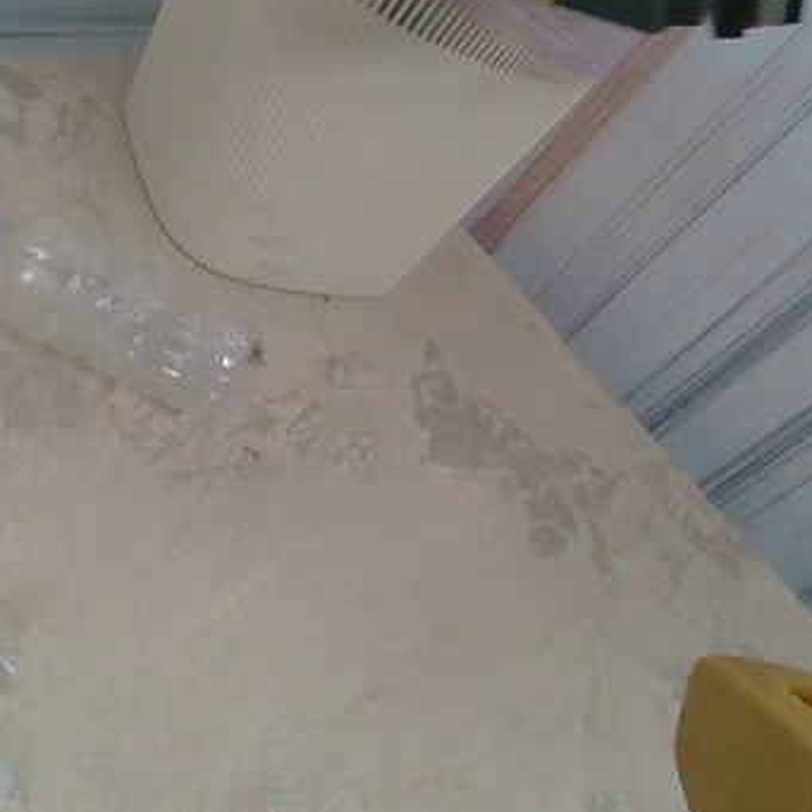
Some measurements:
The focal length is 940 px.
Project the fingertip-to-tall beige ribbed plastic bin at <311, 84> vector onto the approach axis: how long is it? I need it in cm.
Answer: Roughly 43.3 cm ahead of the tips.
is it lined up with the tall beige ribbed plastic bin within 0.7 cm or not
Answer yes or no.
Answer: no
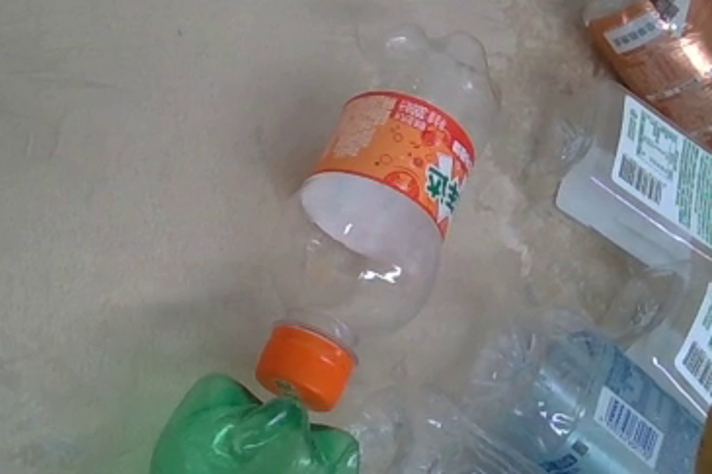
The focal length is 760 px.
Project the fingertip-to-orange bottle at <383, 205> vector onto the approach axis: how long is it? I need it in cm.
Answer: Roughly 16.7 cm ahead of the tips.
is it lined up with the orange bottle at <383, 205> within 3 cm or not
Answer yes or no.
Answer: no
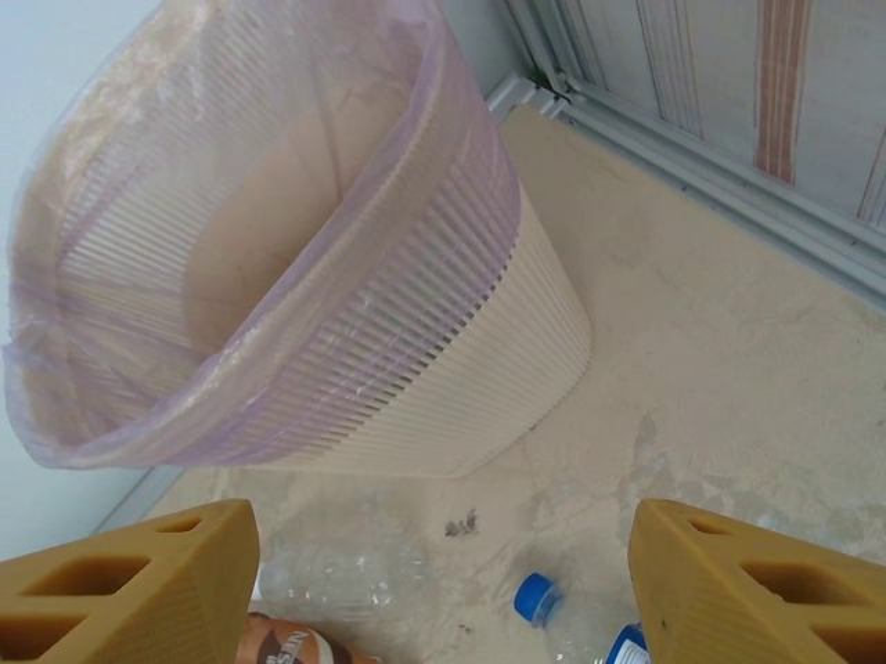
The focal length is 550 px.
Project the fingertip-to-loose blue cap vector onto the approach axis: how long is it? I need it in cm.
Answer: Roughly 17.5 cm ahead of the tips.
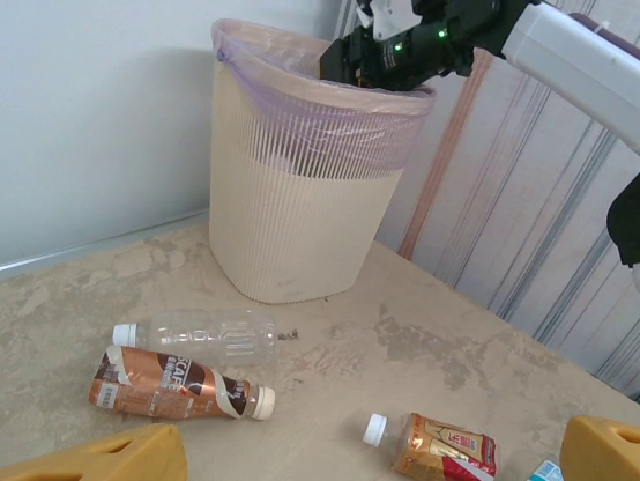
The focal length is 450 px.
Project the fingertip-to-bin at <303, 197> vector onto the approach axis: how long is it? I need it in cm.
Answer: Roughly 43.3 cm ahead of the tips.
